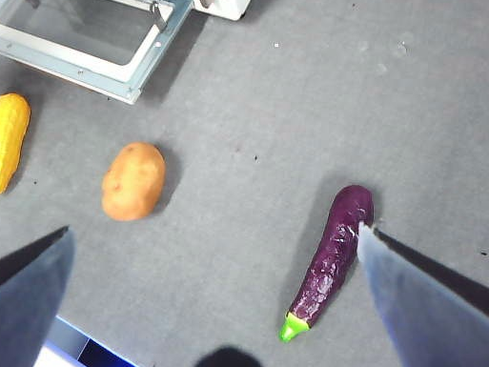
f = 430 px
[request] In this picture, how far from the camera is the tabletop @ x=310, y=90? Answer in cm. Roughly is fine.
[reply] 52 cm, roughly.
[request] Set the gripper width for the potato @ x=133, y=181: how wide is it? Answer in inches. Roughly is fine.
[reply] About 3 in, judging by the image.
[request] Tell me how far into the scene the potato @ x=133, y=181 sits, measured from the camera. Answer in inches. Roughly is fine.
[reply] About 18 in from the camera.
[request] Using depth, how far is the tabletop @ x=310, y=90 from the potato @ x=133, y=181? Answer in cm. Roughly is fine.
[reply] Close to 23 cm.
